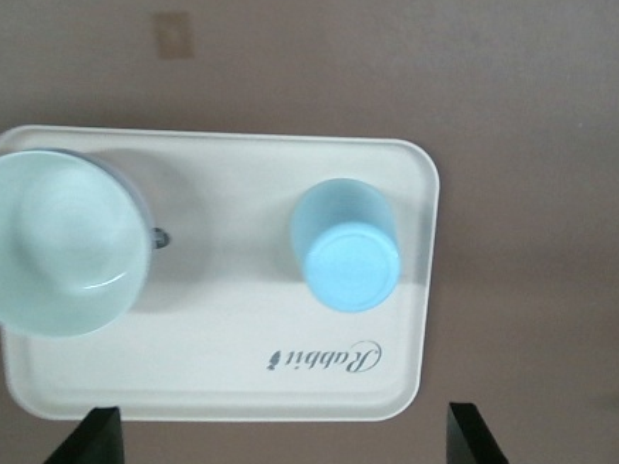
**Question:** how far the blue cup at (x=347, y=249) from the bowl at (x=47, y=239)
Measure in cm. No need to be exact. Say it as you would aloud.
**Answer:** twenty-one centimetres

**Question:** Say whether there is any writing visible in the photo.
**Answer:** Yes, there is writing.

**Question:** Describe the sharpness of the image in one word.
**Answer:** Soft

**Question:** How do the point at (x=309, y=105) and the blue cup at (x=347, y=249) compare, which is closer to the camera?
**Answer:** the blue cup at (x=347, y=249)

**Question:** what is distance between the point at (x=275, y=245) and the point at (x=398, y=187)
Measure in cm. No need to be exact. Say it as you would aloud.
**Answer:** ten centimetres

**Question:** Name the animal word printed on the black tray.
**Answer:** Rabbit, but the tray is white.

